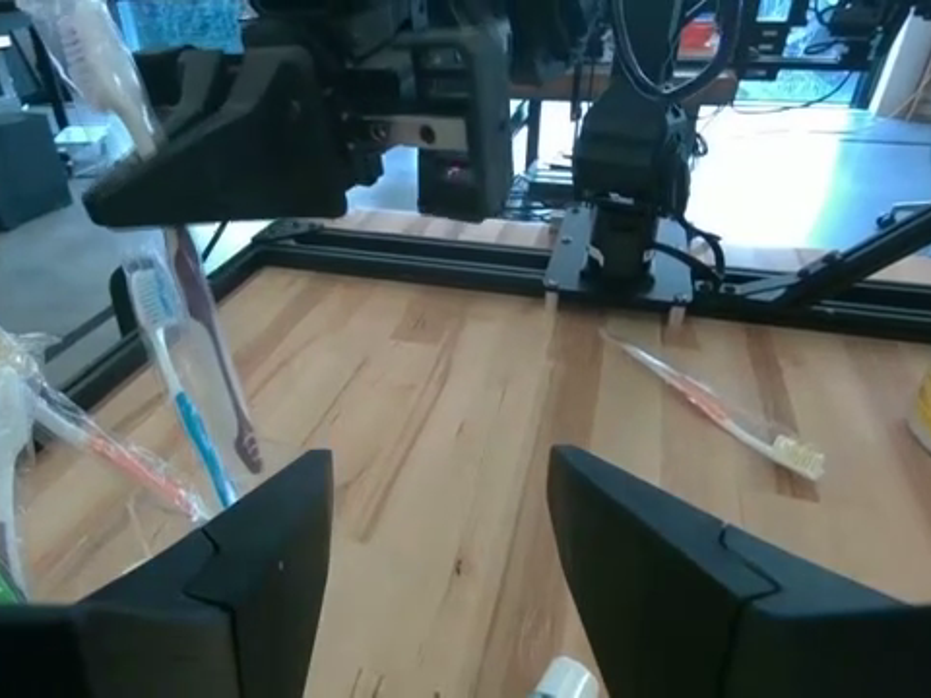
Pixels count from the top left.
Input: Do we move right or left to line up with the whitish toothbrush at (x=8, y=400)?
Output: left
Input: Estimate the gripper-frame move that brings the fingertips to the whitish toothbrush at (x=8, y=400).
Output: 0.145 m to the left, 0.035 m down and 0.104 m forward
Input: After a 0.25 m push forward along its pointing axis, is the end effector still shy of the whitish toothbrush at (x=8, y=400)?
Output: no
